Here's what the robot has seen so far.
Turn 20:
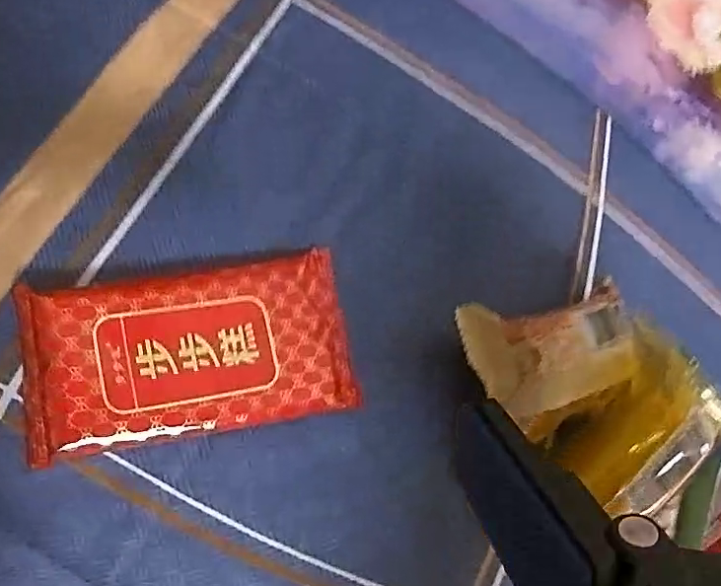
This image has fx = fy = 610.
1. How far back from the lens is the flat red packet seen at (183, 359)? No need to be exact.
19 cm
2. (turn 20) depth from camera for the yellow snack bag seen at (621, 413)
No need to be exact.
22 cm
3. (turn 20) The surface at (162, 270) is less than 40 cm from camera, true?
yep
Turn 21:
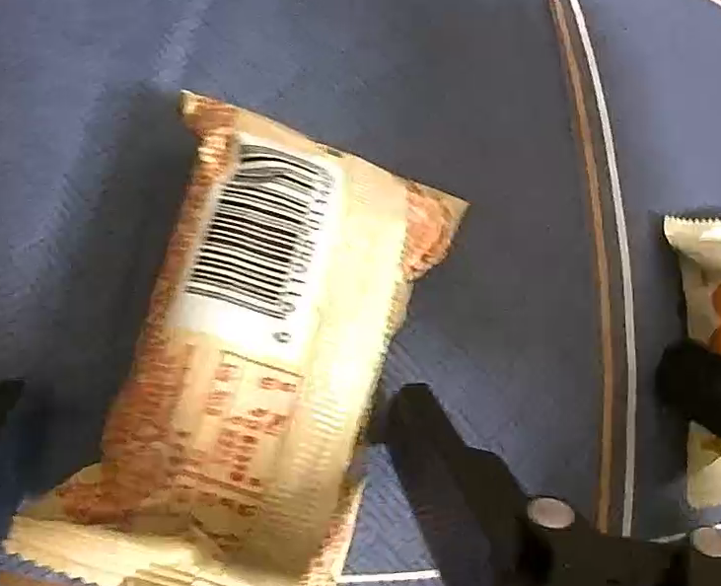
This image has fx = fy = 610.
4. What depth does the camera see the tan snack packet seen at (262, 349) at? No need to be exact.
9 cm
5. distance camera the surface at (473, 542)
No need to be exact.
8 cm
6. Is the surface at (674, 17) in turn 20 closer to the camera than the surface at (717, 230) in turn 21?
nope
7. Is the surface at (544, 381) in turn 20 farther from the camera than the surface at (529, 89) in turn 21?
yep
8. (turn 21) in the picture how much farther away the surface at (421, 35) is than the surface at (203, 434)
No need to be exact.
8 cm
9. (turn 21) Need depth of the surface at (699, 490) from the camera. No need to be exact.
15 cm
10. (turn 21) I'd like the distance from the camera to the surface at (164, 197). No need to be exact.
13 cm
